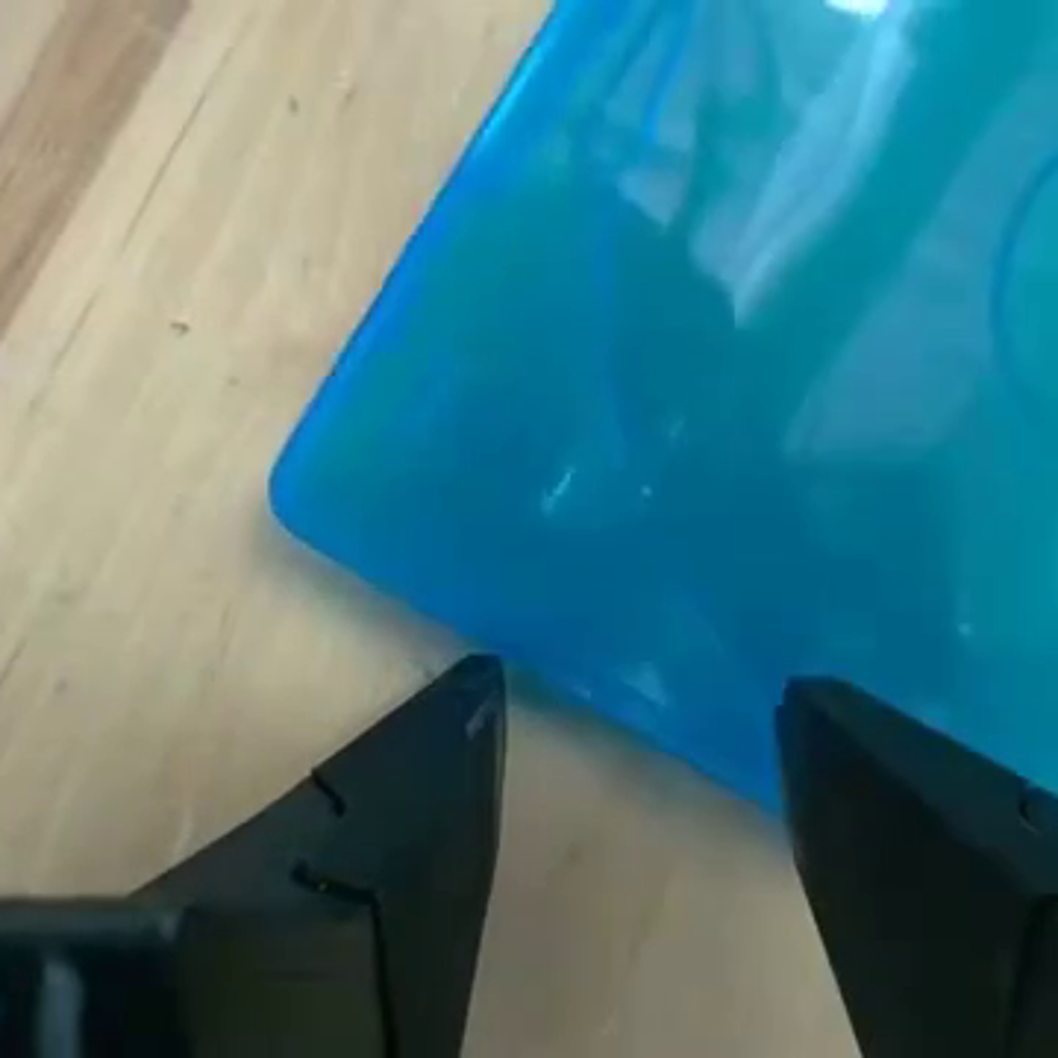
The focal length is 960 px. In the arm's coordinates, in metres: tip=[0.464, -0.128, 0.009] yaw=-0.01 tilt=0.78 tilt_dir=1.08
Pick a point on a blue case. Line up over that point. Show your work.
Blue case: pixel (933, 383)
Spot straight below the gripper: (642, 705)
Offset right in the picture ≈ 0.026 m
Offset up in the picture ≈ 0.034 m
Picture right, in the arm's axes = (cos(yaw), sin(yaw)) = (cos(-0.01), sin(-0.01)) = (1.000, -0.010)
Picture up, in the arm's axes = (-sin(yaw), cos(yaw)) = (0.010, 1.000)
Move = offset right * picture right + offset up * picture up = 0.026 * (1.000, -0.010) + 0.034 * (0.010, 1.000) = (0.026, 0.034) m
New position = tip + move = (0.464, -0.128) + (0.026, 0.034) = (0.490, -0.094) m
Length of the move = sqrt(0.026^2 + 0.034^2) = 0.043 m
Lined up before moving (within 0.02 m)? 0.043 >= 0.02, so no
